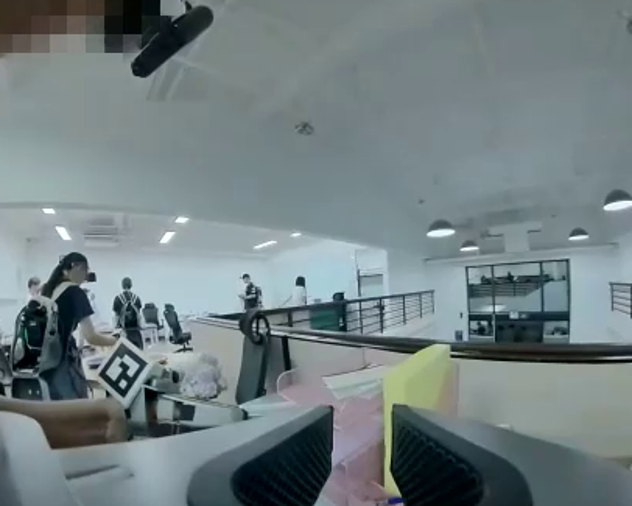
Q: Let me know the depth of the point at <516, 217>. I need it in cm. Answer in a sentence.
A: Relative to the camera, the point at <516, 217> sits at a depth of 504.2cm.
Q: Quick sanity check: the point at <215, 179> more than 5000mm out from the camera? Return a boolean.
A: False
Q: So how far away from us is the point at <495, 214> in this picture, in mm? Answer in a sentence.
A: The z-distance from the camera to the point at <495, 214> is 5450mm.
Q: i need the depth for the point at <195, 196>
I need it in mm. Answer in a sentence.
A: From where the picture was taken, the point at <195, 196> is about 2996mm away.
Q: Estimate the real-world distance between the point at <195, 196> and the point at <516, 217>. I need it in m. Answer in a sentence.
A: A string stretched from the point at <195, 196> to the point at <516, 217> would measure 7.231m.
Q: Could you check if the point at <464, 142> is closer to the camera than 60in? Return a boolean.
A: False
